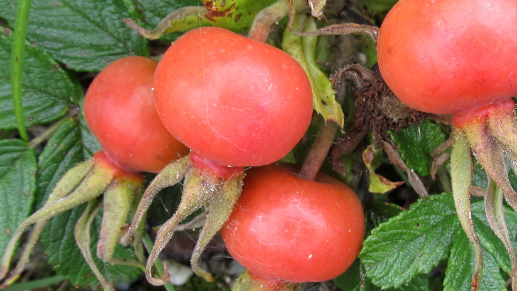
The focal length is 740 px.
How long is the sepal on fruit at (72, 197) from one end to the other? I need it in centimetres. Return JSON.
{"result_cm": 2.6}

